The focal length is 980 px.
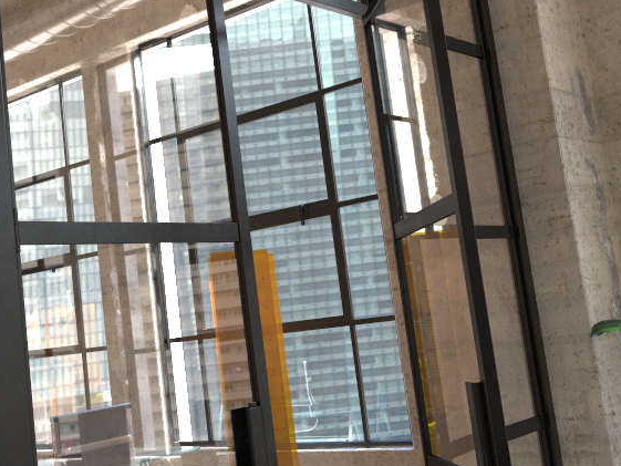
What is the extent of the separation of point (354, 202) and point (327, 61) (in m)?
0.79

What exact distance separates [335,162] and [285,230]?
0.51 meters

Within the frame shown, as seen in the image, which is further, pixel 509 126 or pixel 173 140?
pixel 509 126

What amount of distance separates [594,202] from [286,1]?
7.21 feet

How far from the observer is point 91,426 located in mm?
2209

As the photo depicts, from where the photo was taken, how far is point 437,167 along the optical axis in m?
2.76

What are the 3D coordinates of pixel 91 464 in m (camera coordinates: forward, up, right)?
(2.19, -0.52, -0.49)

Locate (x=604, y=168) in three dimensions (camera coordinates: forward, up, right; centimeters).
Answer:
(431, 28, 127)

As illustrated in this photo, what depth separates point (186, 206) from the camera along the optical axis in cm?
256

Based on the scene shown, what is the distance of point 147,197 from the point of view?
96.6 inches

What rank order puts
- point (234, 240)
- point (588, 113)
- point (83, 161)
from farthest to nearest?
point (588, 113), point (234, 240), point (83, 161)

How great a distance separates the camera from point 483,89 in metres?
4.06

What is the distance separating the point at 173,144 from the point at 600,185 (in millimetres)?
2314

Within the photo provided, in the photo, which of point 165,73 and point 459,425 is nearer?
point 165,73

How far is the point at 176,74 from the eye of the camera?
2.61 meters

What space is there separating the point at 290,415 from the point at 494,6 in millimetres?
2085

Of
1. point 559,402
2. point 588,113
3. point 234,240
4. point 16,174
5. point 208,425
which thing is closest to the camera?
point 16,174

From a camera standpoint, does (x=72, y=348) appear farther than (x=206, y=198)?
No

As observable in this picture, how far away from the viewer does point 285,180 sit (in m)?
5.48

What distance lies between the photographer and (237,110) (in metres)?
5.69

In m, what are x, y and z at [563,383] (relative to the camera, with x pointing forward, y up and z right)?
(3.98, -0.59, 1.00)

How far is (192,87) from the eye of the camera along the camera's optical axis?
265 centimetres

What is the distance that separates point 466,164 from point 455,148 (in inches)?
50.2
